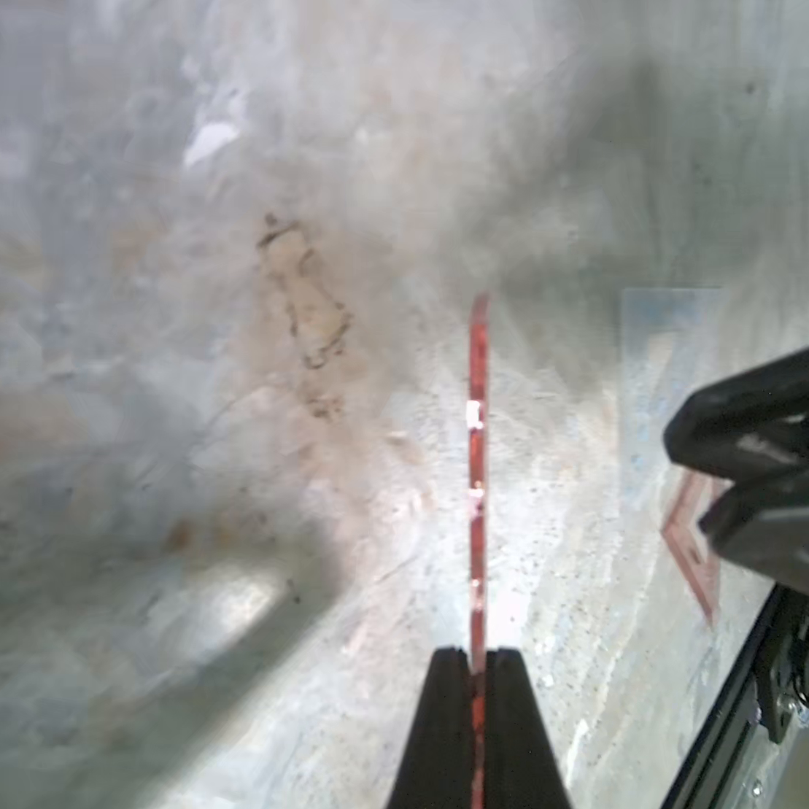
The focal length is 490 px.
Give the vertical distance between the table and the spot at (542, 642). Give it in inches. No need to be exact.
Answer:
0 in
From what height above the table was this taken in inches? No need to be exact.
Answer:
4 in
